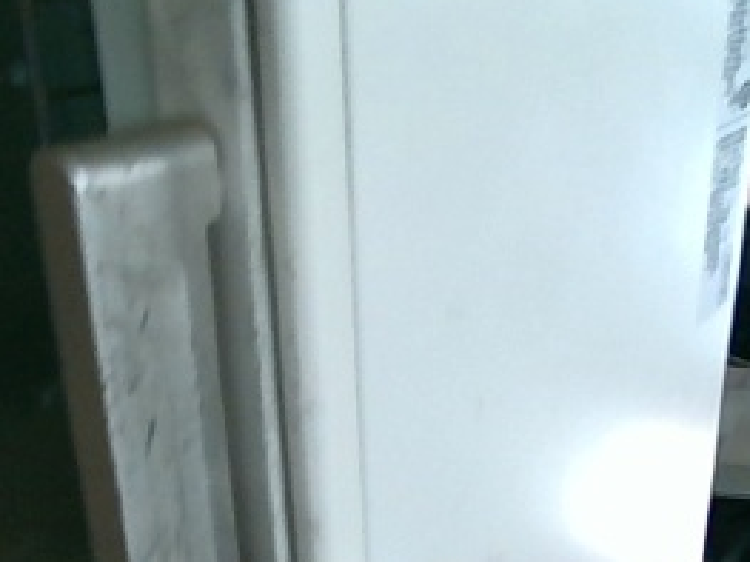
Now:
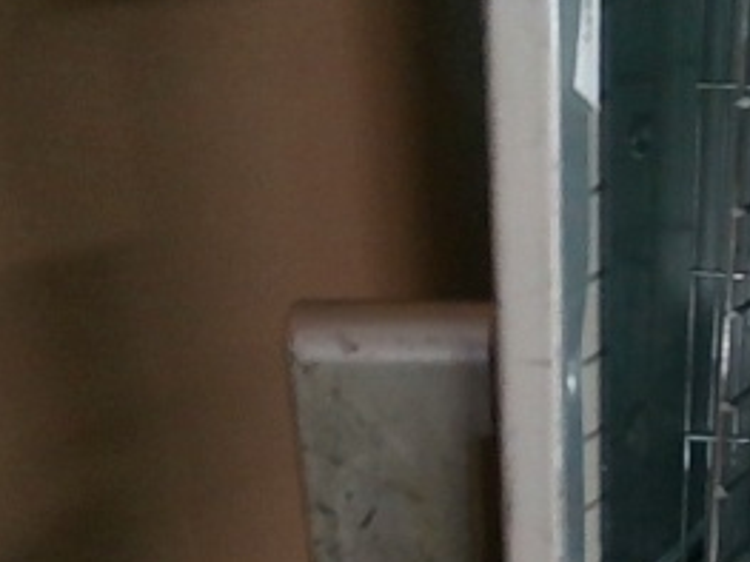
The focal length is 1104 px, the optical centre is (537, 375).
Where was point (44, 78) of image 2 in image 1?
out of view
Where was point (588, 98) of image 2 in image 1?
moved
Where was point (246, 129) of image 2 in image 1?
out of view
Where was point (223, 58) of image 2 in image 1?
out of view
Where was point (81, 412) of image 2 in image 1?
out of view
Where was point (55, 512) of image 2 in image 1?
out of view
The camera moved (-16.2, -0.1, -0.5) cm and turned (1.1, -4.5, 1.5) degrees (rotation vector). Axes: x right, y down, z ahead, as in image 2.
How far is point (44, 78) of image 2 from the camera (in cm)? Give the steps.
In image 1: out of view, so can't triangulate
Depth ~ 20.1 cm
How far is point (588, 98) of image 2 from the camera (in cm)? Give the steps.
In image 1: it moved, so can't triangulate
Depth ~ 11.3 cm
